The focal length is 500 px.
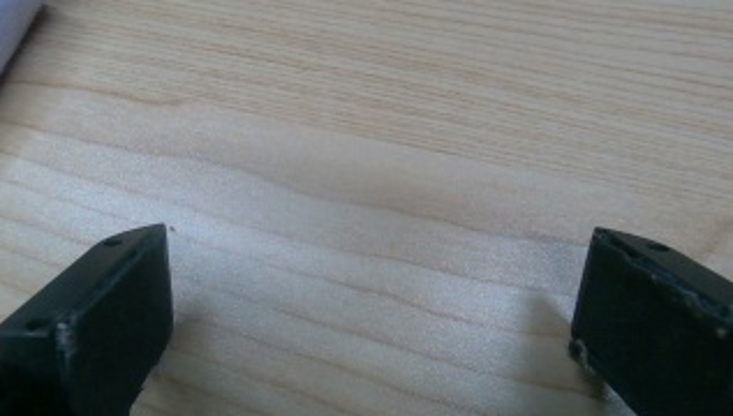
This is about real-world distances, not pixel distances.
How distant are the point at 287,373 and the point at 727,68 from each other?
141 mm

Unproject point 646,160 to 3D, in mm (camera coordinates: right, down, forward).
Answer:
(67, -11, 128)

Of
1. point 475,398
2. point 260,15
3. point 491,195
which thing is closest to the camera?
point 475,398

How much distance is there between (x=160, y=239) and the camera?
0.269ft

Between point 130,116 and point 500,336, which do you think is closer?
point 500,336

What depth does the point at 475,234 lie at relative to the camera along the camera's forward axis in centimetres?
11.4

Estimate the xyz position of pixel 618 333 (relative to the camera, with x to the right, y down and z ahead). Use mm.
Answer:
(39, 20, 81)

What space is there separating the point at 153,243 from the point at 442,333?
58 millimetres

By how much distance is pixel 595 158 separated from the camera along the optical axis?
127 millimetres

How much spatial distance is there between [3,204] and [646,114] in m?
0.158

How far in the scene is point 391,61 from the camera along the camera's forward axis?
0.139 metres

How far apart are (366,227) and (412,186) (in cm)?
1.6

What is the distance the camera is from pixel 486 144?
0.416 ft

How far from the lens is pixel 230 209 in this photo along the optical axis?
0.368ft

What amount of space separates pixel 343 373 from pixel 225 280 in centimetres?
3.1

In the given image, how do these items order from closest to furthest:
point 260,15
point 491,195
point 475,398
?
point 475,398, point 491,195, point 260,15

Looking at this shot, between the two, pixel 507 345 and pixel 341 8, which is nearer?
pixel 507 345

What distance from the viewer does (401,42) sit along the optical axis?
0.469ft

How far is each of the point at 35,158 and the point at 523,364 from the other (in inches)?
4.70

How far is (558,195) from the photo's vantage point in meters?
0.121

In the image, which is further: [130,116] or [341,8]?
[341,8]

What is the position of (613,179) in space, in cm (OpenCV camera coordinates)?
(5.8, -0.7, 12.4)

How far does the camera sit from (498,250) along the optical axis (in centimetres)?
11.2
